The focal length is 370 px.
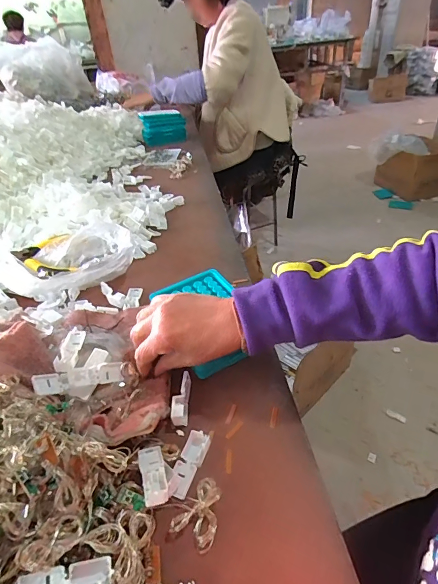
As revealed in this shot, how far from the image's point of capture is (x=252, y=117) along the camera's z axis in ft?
5.133

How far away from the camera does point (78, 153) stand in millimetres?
1037

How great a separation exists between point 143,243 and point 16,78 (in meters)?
1.278

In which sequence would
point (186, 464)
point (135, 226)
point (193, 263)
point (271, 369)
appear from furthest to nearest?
point (135, 226)
point (193, 263)
point (271, 369)
point (186, 464)

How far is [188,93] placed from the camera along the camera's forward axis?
1337mm

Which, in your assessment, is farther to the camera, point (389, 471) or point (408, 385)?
point (408, 385)

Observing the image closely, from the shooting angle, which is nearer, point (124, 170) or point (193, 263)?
point (193, 263)

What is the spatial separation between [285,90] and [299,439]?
165.1 centimetres

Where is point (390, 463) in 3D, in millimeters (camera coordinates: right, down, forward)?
(486, 485, 1055)

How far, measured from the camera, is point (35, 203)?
29.24 inches

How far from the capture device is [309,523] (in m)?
0.283

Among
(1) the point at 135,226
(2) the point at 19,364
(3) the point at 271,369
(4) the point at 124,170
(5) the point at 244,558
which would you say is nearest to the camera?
(5) the point at 244,558

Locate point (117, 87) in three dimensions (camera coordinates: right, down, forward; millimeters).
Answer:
(-537, -1074, 1957)

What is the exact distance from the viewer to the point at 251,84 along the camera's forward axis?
1487 millimetres

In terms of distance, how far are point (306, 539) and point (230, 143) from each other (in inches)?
61.81

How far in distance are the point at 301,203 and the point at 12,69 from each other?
1.528 metres

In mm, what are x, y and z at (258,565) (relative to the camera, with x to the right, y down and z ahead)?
(28, 192, 263)

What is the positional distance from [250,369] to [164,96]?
1283 mm

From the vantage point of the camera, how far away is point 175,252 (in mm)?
649

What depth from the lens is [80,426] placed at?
0.333 metres

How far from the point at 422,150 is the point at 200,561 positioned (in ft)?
9.090

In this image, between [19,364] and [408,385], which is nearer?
[19,364]

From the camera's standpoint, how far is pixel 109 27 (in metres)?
1.914
